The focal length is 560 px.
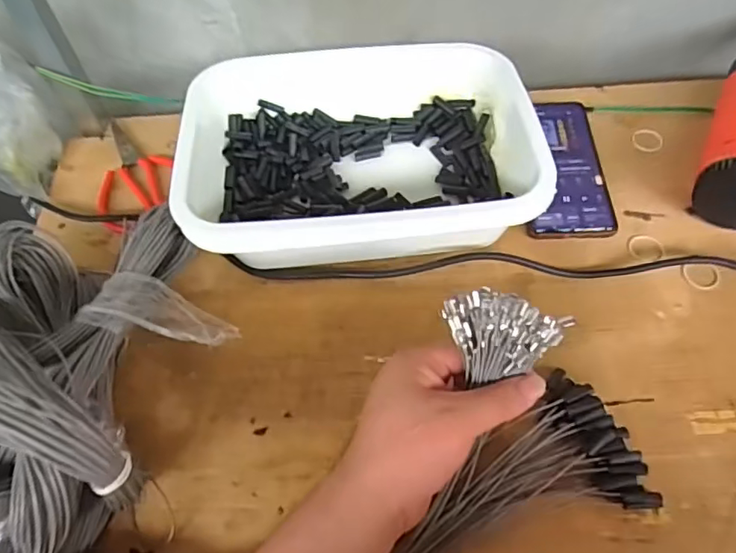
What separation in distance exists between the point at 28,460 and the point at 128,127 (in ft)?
1.297

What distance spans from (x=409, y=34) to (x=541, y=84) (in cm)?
16.1

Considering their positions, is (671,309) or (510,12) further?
(510,12)

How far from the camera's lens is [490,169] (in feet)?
1.660

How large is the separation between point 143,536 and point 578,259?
1.307ft

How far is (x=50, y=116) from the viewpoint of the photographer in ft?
1.900

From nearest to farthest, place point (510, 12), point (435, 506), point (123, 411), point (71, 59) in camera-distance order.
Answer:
point (435, 506), point (123, 411), point (71, 59), point (510, 12)

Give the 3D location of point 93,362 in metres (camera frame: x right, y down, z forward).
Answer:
(-0.178, 0.056, 0.362)

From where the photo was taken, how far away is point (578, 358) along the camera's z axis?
0.428m

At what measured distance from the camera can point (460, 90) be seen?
1.785 ft

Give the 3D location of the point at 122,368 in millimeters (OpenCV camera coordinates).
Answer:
(-195, 73, 440)

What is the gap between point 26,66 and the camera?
523mm

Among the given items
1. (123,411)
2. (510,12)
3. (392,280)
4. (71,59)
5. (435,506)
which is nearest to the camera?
(435,506)

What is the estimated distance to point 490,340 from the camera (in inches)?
13.35

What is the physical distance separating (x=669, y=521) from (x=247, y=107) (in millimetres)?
482

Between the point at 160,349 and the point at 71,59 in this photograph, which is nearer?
the point at 160,349

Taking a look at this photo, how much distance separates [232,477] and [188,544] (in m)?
0.049

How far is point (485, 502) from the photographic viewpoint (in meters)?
0.367

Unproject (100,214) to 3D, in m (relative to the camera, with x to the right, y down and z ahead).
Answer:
(-0.255, -0.059, 0.531)

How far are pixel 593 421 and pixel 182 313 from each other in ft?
0.960

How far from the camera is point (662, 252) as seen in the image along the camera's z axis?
48.1 centimetres

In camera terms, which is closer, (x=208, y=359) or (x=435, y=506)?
(x=435, y=506)

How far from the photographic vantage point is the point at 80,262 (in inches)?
20.10
